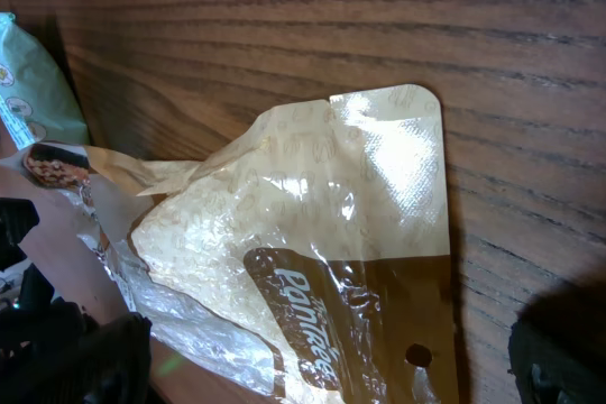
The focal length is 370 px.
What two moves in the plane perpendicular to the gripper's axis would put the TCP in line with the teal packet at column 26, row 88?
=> 17.6 centimetres to the left, 4.5 centimetres up
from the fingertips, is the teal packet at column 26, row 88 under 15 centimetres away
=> no
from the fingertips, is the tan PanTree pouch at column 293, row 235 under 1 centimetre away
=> no
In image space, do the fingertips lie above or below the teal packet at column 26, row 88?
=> below
